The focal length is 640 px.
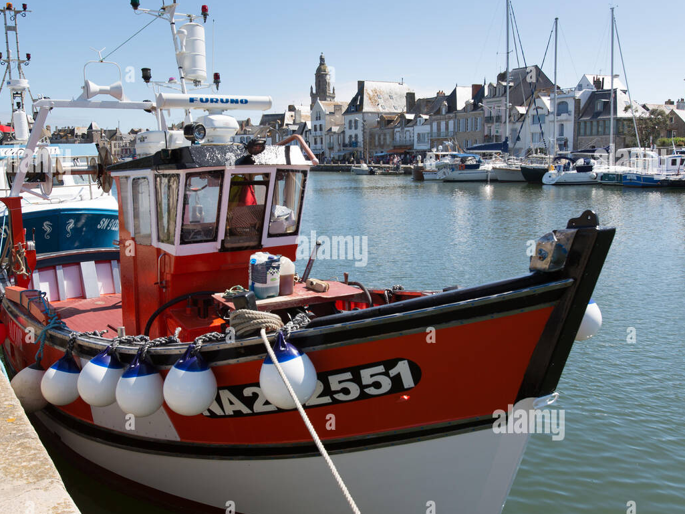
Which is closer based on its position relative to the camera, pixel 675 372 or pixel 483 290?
pixel 483 290

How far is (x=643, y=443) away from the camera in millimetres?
8705

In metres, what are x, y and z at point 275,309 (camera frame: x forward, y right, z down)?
(6.07, -0.64, 0.50)

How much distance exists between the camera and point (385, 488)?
5.44m

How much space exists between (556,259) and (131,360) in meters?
3.78

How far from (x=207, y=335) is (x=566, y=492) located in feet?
16.0

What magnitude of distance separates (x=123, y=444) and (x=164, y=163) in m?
2.96

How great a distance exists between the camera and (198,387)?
16.7 feet

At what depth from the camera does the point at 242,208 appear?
6752mm

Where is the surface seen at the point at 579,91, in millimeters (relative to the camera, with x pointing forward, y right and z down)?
(72490, 26389, -18337)

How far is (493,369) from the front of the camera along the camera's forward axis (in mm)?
5036

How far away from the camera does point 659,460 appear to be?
27.2ft

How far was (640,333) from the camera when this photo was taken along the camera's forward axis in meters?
13.2

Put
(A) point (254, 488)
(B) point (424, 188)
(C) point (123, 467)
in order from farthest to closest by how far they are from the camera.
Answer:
(B) point (424, 188) → (C) point (123, 467) → (A) point (254, 488)

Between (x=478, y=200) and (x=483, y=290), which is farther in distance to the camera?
(x=478, y=200)

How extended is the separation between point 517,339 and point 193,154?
3.53 metres

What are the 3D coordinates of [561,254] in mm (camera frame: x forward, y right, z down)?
(4727, 1601, -18)

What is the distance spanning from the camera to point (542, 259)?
480 cm

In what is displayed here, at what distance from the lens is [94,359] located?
5.83 metres

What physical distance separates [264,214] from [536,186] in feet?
186

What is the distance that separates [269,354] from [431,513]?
2.12 meters

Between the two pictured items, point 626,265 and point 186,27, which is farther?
point 626,265

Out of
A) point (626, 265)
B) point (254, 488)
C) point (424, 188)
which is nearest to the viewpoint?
point (254, 488)
